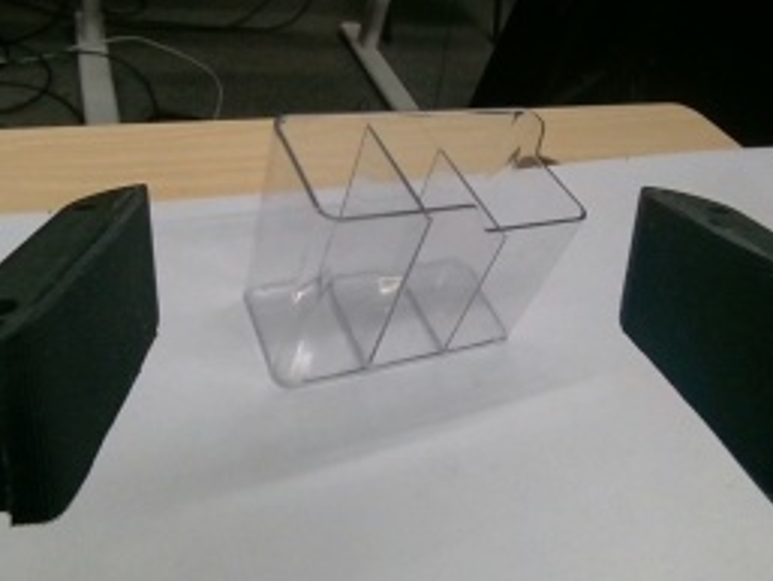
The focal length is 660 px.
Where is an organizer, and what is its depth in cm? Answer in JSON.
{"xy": [422, 218], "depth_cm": 24.2}
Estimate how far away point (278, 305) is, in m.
0.289
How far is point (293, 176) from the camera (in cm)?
26.3
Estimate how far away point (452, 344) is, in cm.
31.4
